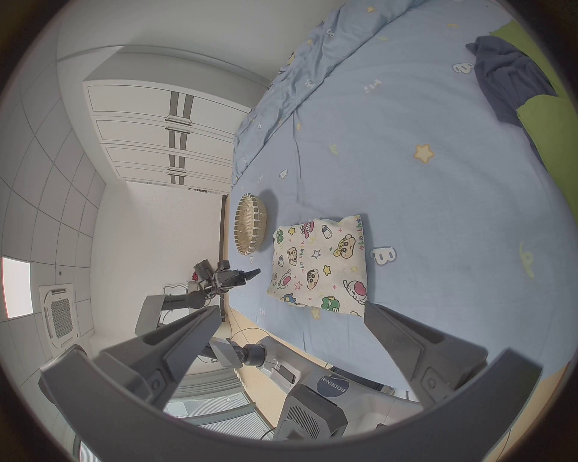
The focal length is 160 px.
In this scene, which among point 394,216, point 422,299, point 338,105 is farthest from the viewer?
point 338,105

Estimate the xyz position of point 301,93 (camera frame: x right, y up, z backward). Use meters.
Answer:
(0.052, 0.537, -0.484)

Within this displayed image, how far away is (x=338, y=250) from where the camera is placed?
302 mm

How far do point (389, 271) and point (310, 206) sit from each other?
0.265 meters

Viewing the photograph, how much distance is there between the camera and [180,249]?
8.804 ft

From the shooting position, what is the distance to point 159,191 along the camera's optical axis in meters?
2.543

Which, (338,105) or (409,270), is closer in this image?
(409,270)

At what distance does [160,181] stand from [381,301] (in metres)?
2.661

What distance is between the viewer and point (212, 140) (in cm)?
130.3

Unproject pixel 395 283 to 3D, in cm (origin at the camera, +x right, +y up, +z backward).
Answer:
(18.8, -9.1, -23.3)

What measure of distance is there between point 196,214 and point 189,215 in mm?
154

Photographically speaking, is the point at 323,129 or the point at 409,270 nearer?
the point at 409,270

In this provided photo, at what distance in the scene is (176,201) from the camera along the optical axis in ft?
8.976

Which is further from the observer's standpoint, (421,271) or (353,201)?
(353,201)

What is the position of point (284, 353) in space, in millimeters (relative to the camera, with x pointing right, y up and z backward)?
(-13, -412, -443)

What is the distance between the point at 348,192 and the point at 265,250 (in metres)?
0.417

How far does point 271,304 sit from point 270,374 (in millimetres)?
266

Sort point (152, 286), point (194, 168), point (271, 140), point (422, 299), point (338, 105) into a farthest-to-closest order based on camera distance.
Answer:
1. point (152, 286)
2. point (194, 168)
3. point (271, 140)
4. point (338, 105)
5. point (422, 299)

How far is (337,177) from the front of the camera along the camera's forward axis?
1.199 feet

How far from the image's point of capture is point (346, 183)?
13.47 inches

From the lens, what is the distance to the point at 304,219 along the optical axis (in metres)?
0.453

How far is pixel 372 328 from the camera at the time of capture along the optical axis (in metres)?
0.075

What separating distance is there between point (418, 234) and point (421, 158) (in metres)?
0.134
